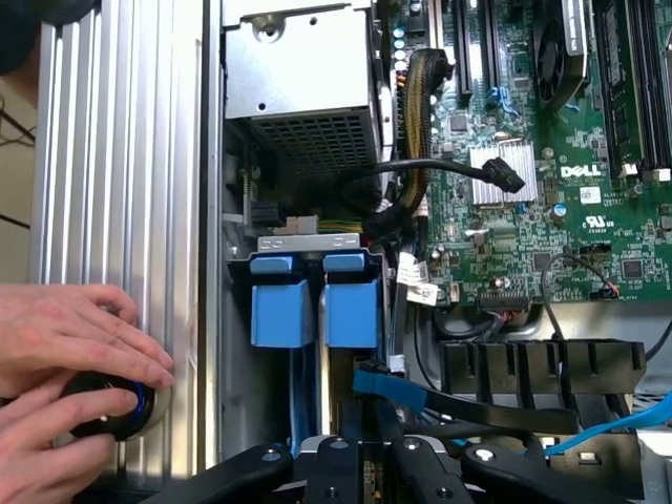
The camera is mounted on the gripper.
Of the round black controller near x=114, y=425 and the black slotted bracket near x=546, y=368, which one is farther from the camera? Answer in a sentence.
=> From the camera's viewpoint, the farther of the black slotted bracket near x=546, y=368 and the round black controller near x=114, y=425 is the round black controller.
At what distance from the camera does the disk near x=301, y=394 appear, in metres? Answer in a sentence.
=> The depth of the disk near x=301, y=394 is 0.195 metres.
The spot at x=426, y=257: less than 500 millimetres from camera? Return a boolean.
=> True
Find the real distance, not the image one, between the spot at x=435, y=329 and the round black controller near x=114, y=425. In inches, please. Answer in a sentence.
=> Between the spot at x=435, y=329 and the round black controller near x=114, y=425, the distance is 9.7 inches.
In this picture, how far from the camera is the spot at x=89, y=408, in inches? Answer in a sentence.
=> Looking through the camera, the spot at x=89, y=408 is about 10.9 inches away.
